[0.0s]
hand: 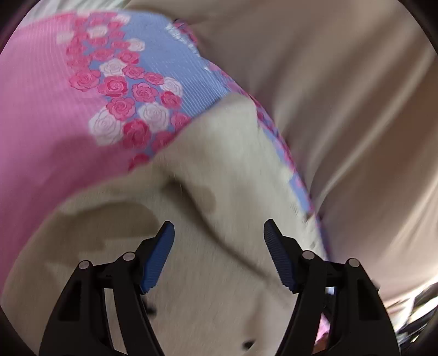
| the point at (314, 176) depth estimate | 0.42m |
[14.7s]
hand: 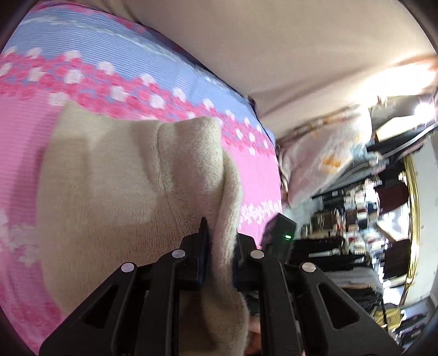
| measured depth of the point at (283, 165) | 0.78m |
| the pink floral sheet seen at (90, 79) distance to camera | 0.21m |
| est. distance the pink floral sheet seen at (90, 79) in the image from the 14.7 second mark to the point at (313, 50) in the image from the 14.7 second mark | 0.58m |
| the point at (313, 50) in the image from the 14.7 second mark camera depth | 0.33m |
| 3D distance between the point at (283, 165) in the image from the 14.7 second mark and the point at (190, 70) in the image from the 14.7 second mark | 0.59m |
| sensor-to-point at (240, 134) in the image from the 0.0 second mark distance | 0.23m |
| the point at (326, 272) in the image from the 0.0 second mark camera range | 0.06m |
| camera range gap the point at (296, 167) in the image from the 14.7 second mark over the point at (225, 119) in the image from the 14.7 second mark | 0.25m |
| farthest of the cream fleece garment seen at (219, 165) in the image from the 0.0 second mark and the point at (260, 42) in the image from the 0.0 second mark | The point at (260, 42) in the image from the 0.0 second mark |
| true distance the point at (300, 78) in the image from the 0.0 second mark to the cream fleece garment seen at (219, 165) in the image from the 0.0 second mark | 0.31m |
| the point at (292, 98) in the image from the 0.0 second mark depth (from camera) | 0.35m |
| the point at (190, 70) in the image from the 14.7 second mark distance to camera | 0.43m |
